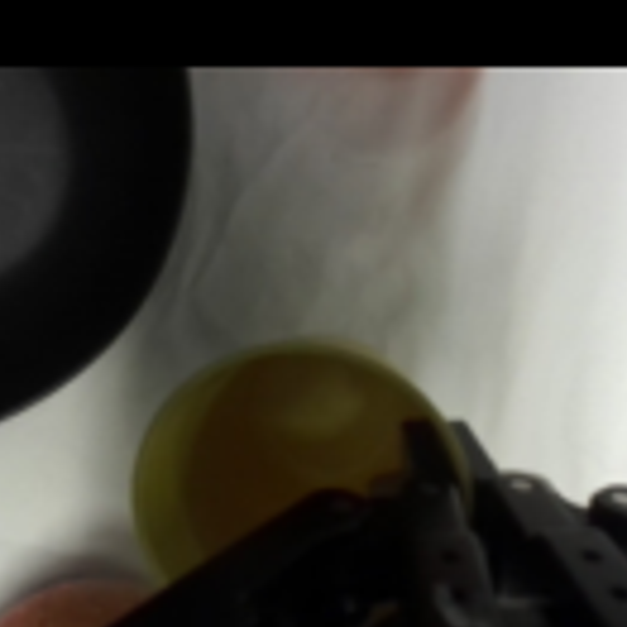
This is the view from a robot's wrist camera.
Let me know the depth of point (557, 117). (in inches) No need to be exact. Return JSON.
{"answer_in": 10}
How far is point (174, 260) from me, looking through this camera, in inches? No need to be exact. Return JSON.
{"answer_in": 9}
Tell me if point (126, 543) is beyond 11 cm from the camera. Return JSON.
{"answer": true}
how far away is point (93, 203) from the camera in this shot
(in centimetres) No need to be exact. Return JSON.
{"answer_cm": 21}
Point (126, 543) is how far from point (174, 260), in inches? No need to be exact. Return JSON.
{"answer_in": 4}
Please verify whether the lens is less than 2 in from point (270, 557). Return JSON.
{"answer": false}
